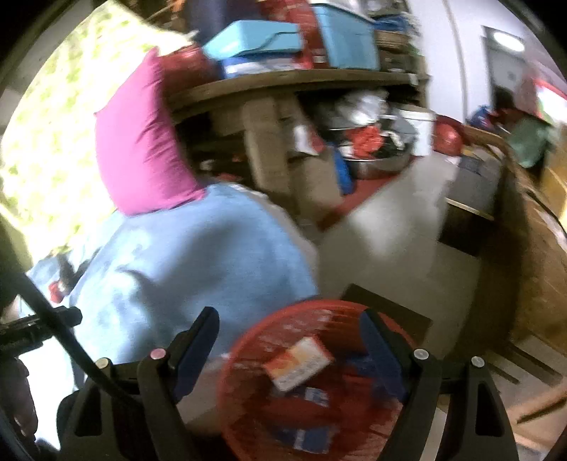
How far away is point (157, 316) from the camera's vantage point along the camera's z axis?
23.8 centimetres

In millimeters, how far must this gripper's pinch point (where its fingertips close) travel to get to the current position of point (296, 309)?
158

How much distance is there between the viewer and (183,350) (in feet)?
0.235

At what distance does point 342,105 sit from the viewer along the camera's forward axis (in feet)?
2.968

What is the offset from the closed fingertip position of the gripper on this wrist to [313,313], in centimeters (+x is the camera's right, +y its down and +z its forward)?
(3.4, 4.9, 15.4)

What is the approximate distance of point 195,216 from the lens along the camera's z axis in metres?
0.395

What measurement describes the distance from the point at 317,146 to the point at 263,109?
306 millimetres

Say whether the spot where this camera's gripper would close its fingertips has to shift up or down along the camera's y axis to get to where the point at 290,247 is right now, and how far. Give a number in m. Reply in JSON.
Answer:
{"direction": "up", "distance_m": 0.040}

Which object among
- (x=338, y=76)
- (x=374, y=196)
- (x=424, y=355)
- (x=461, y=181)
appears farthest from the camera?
(x=374, y=196)

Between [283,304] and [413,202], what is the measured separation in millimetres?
978

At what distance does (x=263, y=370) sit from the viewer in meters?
0.275

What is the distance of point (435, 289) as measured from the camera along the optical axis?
606mm

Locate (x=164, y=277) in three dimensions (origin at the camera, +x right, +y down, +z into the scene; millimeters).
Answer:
(-185, 41, 290)

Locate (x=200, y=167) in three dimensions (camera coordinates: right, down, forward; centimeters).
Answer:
(-46.9, -44.7, 105.7)

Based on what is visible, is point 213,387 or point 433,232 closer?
point 213,387

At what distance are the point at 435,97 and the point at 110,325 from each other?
2.419 meters

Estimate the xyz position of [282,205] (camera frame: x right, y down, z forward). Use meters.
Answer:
(-0.014, -0.150, 0.727)

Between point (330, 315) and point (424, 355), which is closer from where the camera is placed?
point (424, 355)

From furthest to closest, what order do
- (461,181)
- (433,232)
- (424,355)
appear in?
(433,232) → (461,181) → (424,355)

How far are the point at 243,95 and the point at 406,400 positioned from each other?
0.628 meters

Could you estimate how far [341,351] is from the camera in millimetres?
284

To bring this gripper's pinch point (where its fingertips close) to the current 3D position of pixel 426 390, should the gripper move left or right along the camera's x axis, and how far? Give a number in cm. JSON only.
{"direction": "right", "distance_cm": 4.4}

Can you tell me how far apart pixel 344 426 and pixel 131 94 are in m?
0.658

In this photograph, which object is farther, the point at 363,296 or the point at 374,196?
the point at 374,196

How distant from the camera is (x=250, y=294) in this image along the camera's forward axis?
0.938ft

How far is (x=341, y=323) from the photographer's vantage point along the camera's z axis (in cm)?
28.1

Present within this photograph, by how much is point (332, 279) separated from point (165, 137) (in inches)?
26.06
